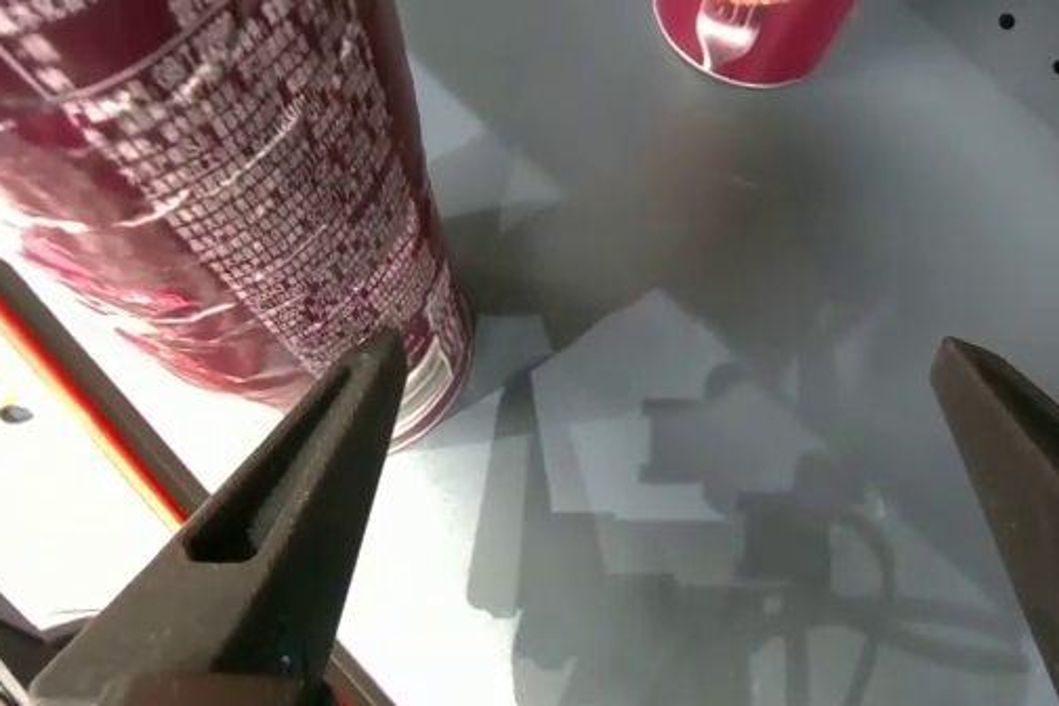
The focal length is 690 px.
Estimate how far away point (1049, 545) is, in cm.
8.9
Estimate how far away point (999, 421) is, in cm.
10.1
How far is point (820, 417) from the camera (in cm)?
21.2
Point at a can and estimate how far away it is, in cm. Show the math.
Location: (757, 43)
Endpoints: (671, 44), (831, 44)
Size in pixels = 831 - 671 = 160 px
True size ≈ 5.3 cm
Distance = focal length × true size / size in pixels = 690 × 5.3 / 160 = 22.9 cm
